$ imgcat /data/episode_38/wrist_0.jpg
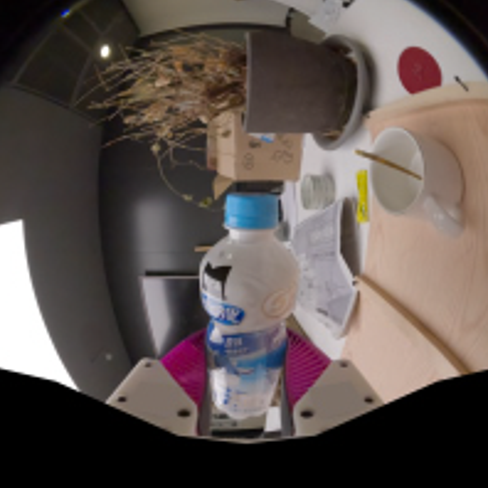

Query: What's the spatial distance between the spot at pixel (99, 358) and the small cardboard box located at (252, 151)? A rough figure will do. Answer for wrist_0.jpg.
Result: 2882 millimetres.
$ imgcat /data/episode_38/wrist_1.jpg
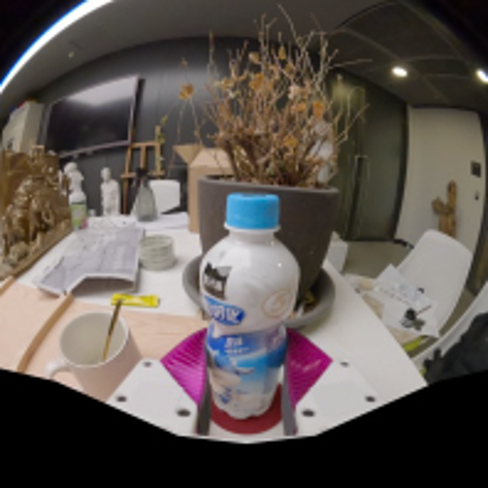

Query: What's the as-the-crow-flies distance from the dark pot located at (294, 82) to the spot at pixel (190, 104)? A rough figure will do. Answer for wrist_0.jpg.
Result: 196 millimetres.
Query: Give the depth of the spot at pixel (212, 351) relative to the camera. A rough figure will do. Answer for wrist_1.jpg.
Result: 117 millimetres.
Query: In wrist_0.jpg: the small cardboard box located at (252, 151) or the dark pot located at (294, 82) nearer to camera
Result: The dark pot.
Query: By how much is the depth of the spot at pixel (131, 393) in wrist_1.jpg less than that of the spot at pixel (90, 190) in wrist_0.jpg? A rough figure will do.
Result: 2040 millimetres.
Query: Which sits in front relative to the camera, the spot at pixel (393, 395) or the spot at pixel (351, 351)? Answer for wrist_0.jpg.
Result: The spot at pixel (393, 395).
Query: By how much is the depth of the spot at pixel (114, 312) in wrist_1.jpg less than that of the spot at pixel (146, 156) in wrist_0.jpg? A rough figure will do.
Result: 2073 millimetres.
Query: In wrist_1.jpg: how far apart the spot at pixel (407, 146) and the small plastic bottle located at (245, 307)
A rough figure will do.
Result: 4167 millimetres.
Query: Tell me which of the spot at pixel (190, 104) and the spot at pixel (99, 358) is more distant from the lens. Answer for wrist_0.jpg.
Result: The spot at pixel (99, 358).
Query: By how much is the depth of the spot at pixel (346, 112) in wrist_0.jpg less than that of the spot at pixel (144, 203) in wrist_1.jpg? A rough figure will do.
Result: 454 millimetres.
